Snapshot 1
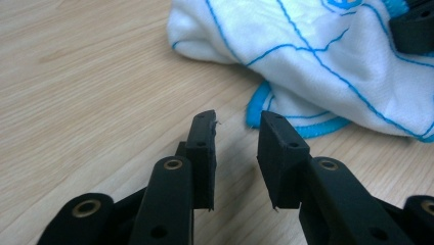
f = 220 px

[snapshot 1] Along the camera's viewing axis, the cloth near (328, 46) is 4.7 inches out.
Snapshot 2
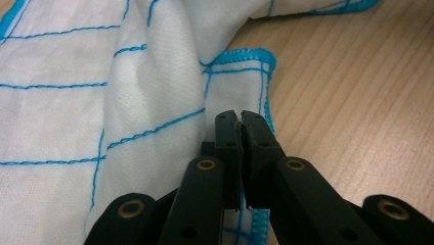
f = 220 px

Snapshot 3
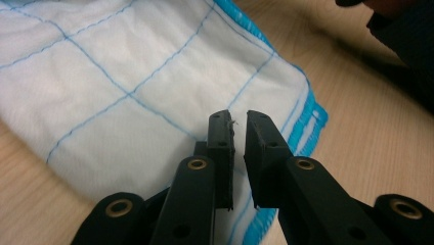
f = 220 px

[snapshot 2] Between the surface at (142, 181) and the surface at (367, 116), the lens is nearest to the surface at (142, 181).
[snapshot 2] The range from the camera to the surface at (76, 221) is 4.2 inches.
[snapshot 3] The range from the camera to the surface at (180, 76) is 5.6 inches.
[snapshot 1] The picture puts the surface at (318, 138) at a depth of 4.8 inches.
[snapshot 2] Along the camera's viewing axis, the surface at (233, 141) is 3.0 inches out.
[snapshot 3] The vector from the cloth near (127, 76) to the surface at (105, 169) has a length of 2.3 inches.
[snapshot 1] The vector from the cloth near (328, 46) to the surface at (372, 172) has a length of 2.7 inches.
